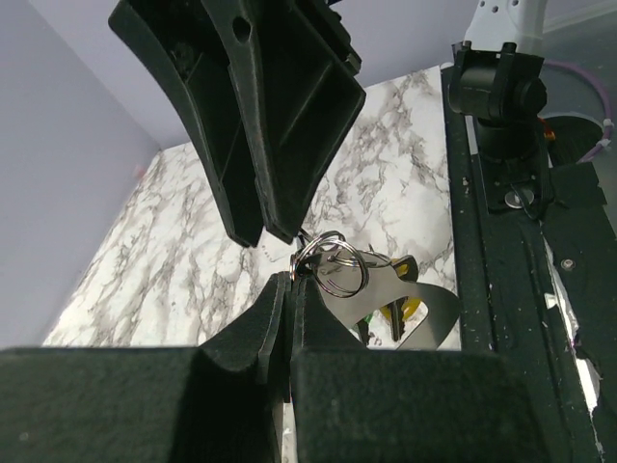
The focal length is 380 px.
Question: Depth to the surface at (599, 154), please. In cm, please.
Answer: 43.2 cm.

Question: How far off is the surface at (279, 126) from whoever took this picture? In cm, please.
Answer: 15.6 cm.

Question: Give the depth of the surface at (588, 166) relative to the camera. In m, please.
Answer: 0.428 m.

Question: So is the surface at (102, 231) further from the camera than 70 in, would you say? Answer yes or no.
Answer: No.

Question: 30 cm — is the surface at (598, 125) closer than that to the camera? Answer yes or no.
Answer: No.

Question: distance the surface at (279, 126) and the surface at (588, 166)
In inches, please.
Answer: 16.9 in.

